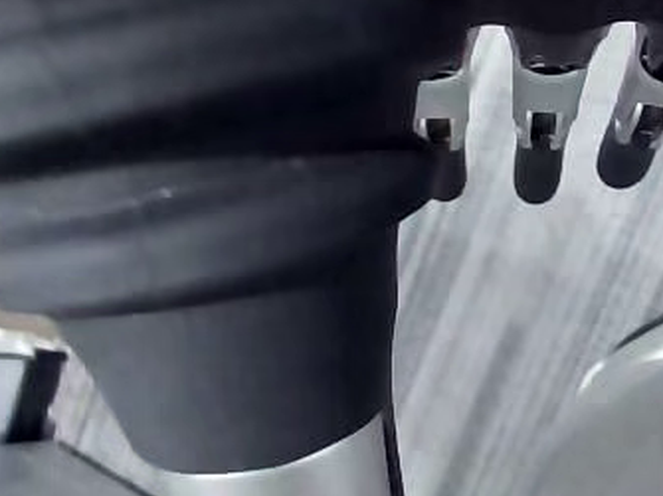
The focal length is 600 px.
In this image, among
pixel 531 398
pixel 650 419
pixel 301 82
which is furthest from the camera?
pixel 531 398

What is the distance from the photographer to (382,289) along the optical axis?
70mm

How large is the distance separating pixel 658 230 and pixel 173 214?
1.910 feet

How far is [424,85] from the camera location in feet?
0.43

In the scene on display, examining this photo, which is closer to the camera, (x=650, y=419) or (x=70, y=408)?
(x=650, y=419)

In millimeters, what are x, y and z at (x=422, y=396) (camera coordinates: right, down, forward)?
(99, 162, 636)

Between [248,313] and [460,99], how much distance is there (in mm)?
93

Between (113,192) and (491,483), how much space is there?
1.987 ft

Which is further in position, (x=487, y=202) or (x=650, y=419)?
(x=487, y=202)

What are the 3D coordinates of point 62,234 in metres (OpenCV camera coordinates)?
(-0.025, -0.001, 0.063)

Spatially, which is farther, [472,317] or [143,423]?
[472,317]

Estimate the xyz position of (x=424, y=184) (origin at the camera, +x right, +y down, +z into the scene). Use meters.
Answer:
(0.010, -0.007, 0.067)

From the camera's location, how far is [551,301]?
0.58m

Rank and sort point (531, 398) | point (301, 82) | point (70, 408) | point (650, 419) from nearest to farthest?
point (301, 82), point (650, 419), point (531, 398), point (70, 408)

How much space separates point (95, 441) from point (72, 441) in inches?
1.76

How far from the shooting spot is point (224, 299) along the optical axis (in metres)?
0.06

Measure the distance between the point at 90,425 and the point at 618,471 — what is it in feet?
2.70

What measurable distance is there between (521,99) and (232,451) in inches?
4.30

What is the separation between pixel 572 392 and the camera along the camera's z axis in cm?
55.4

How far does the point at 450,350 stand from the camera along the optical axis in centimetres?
62.8

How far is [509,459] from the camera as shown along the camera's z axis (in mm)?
575

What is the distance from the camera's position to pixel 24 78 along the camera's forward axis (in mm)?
56

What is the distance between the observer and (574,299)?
1.866 ft
